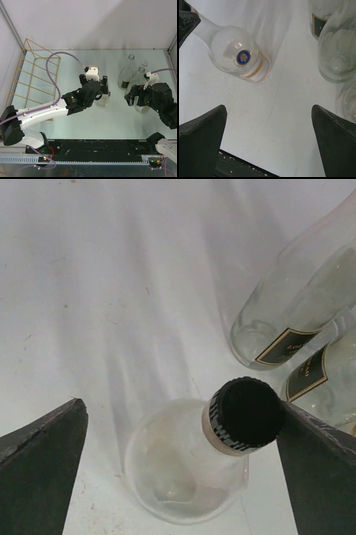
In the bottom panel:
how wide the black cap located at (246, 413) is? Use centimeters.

The breadth of the black cap located at (246, 413) is about 3 cm.

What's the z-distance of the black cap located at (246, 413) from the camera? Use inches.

The black cap located at (246, 413) has a depth from the camera of 5 in.

